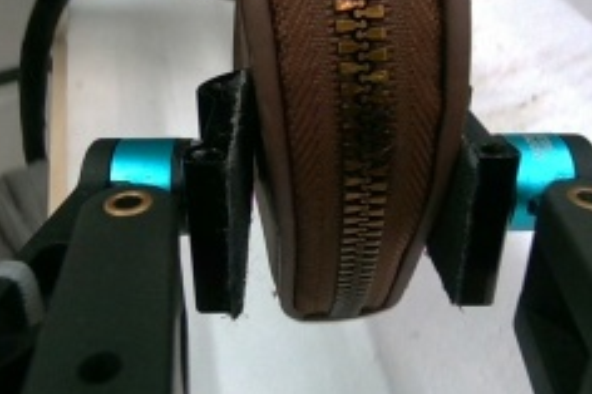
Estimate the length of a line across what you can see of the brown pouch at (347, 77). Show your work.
True size ≈ 3.3 cm
Endpoints: (254, 83), (467, 71)
Size in the image = √((467 − 254)² + (83 − 71)²) = 213 px
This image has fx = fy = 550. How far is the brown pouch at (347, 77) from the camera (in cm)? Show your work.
Depth = focal length × true size ÷ size in the image = 550 × 3.3 ÷ 213 = 8.5 cm
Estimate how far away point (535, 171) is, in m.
0.088
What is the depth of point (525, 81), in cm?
24.2
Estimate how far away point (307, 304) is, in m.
0.101
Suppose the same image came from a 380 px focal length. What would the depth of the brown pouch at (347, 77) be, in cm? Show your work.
Depth = focal length × true size ÷ size in the image = 380 × 3.3 ÷ 213 = 5.9 cm
